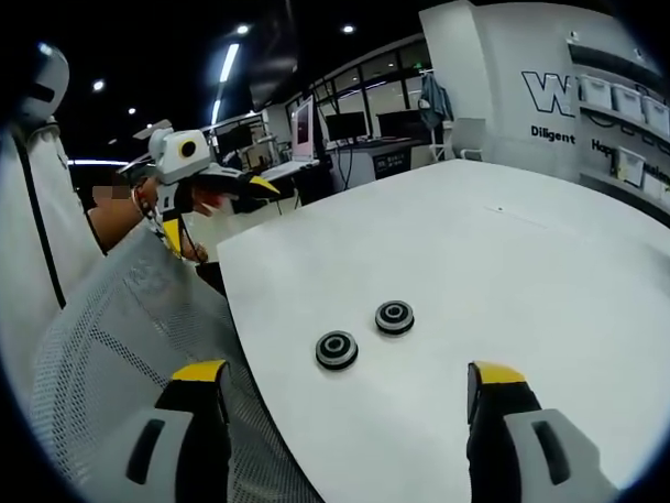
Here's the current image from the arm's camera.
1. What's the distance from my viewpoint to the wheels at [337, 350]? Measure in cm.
The depth is 21.4 centimetres.
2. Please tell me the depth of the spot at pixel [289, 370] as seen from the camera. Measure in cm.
I'd estimate 22.4 centimetres.
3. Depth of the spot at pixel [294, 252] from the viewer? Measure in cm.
Its depth is about 46.0 centimetres.
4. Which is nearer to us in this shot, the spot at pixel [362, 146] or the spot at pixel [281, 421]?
the spot at pixel [281, 421]
